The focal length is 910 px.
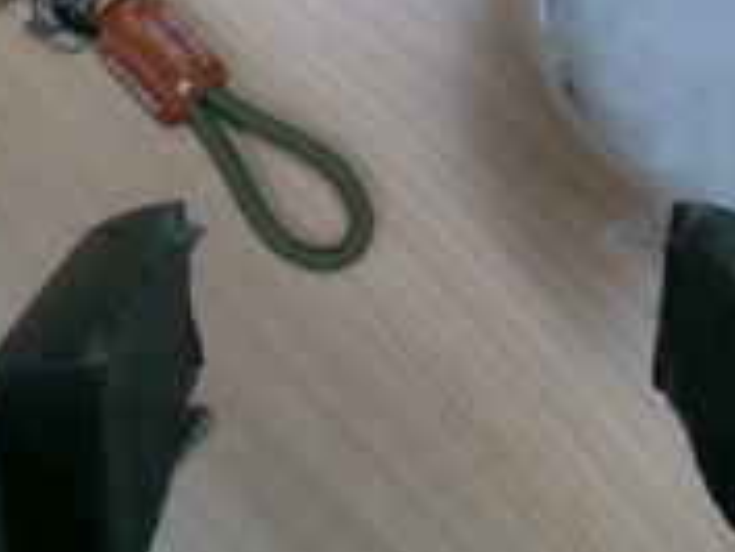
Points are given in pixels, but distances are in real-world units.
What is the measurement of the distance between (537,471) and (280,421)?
3.01 inches

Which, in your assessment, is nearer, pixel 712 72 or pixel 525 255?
pixel 712 72

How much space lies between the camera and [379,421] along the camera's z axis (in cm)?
26.8

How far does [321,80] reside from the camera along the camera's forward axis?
0.264 m

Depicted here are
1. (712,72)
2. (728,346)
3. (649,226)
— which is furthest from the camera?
(649,226)

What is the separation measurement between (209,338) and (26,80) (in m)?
0.095

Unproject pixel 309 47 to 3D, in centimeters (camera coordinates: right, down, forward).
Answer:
(-1.7, -6.8, 26.3)

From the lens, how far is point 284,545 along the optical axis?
27.0 centimetres

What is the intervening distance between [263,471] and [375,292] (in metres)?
0.062

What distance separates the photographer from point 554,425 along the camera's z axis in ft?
0.873

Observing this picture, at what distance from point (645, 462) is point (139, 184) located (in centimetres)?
16.9

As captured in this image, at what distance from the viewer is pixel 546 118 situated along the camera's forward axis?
262 mm

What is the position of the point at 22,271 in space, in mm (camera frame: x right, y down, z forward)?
(-103, -1, 270)

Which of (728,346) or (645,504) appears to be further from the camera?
(645,504)

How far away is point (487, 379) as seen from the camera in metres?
0.266

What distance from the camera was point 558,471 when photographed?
0.267m

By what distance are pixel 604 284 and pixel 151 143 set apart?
0.139 meters

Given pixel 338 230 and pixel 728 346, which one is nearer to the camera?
pixel 728 346

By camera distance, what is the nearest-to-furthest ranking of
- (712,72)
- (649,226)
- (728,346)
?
1. (728,346)
2. (712,72)
3. (649,226)

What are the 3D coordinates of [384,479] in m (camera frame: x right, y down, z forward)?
(0.005, 0.059, 0.268)

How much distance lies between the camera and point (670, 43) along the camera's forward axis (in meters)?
0.164

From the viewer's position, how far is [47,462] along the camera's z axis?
0.071 meters
